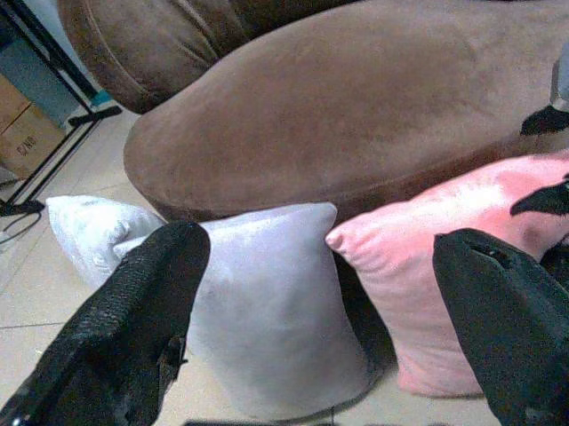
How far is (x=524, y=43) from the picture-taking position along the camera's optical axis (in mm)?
429

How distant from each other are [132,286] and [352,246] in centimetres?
33.0

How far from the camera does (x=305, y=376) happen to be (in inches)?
19.57

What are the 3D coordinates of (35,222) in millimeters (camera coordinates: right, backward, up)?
(-988, -1396, -36)

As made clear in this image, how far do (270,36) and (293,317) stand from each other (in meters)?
0.564

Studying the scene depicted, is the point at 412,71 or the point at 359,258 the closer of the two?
the point at 359,258

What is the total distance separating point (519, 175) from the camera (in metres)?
0.333

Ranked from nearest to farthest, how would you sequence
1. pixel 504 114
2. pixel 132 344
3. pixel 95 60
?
pixel 132 344 → pixel 504 114 → pixel 95 60

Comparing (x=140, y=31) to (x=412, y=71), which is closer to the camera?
(x=412, y=71)

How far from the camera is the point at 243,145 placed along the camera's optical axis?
1.570ft

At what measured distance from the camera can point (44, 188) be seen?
156.4 cm

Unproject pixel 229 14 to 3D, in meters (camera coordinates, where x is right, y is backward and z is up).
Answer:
(-0.123, -0.752, 0.416)

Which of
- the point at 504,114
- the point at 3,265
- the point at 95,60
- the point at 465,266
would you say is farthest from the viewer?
the point at 3,265

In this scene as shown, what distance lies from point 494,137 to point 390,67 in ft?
0.526

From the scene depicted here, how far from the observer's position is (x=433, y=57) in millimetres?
454

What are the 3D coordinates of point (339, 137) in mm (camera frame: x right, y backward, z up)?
(60, -430, 90)

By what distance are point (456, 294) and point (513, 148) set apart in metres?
0.385

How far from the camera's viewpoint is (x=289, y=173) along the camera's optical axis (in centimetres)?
44.1

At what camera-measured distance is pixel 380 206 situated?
43.5 cm

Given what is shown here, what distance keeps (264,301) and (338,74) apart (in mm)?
314

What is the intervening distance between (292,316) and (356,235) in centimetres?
12.7

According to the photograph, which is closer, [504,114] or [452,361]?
[504,114]

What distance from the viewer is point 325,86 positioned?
480 millimetres
